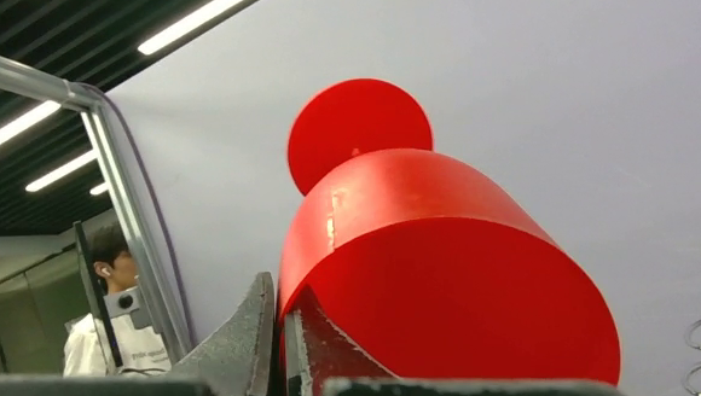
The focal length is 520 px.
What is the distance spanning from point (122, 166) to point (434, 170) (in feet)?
2.75

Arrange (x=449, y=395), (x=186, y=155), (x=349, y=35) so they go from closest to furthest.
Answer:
(x=449, y=395)
(x=349, y=35)
(x=186, y=155)

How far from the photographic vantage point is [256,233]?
0.80 meters

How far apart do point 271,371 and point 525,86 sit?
2.342 ft

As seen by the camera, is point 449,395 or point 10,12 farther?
point 10,12

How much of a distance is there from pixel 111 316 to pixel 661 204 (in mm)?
777

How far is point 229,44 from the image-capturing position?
81.6 centimetres

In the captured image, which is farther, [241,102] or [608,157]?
[241,102]

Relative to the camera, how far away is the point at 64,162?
3.94 m

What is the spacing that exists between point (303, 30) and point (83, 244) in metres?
0.45

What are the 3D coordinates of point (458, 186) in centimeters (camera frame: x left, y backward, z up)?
(-2.6, -13.2, 0.3)

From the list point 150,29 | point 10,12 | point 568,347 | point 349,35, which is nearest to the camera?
point 568,347

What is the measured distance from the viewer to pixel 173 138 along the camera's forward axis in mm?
844

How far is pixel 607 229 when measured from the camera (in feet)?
2.31

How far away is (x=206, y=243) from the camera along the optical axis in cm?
82.6

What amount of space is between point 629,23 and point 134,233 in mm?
768

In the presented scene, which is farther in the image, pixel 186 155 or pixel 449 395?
pixel 186 155

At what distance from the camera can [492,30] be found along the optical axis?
73.7 centimetres

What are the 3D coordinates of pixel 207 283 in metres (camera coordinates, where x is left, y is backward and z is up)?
(0.234, -0.825, -0.139)

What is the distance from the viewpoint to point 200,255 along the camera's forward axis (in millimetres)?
829

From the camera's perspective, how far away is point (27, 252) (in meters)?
4.66

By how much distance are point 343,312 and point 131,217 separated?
2.588 ft

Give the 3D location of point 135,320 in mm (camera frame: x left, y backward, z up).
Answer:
(356, -822, -204)
